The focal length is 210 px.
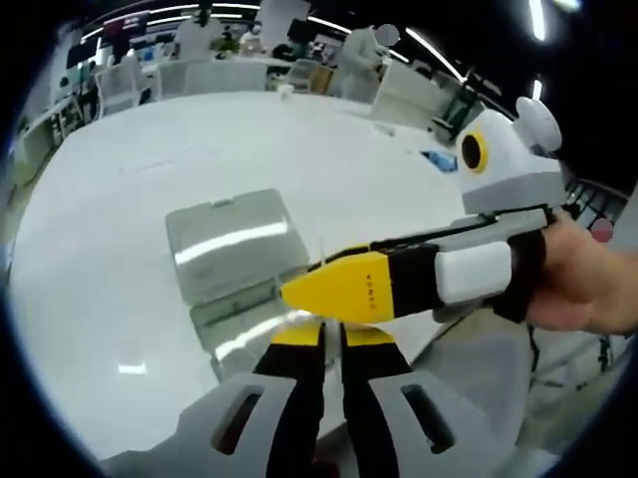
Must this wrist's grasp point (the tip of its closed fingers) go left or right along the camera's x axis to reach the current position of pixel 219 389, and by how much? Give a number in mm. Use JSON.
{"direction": "left", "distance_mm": 32}

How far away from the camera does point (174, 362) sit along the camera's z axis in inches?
6.44

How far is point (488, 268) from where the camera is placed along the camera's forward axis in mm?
62

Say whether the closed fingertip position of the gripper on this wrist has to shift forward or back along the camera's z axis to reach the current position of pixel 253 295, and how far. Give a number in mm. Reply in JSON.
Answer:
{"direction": "forward", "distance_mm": 111}

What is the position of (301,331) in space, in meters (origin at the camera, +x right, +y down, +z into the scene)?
(-0.013, 0.048, 0.094)

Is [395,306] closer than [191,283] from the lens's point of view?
Yes

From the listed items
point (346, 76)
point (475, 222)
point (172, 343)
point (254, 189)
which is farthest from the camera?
point (346, 76)

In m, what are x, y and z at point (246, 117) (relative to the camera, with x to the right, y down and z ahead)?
(-0.281, -0.401, 0.620)

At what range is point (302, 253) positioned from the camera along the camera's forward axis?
27.7 centimetres

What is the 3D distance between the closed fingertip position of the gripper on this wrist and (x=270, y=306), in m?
0.158

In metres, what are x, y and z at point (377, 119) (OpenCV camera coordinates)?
(0.281, -0.635, 1.055)

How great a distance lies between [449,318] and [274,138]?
1.970 ft

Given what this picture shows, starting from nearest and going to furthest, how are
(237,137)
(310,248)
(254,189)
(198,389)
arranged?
1. (198,389)
2. (310,248)
3. (254,189)
4. (237,137)

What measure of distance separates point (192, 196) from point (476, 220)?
41.4 cm

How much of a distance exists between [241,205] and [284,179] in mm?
186

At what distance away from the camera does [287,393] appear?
5.1cm

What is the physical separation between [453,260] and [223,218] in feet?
0.858

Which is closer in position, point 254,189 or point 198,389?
point 198,389

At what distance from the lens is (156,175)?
332mm

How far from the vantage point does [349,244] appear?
372mm

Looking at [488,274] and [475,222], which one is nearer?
[488,274]

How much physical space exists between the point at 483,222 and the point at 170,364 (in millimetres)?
332

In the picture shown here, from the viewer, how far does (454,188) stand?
0.756m

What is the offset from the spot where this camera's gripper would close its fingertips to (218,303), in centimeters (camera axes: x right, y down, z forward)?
(-11.7, 2.7, 7.7)

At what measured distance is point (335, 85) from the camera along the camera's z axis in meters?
1.278

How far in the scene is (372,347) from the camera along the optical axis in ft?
0.257

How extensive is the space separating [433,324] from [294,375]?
331 mm
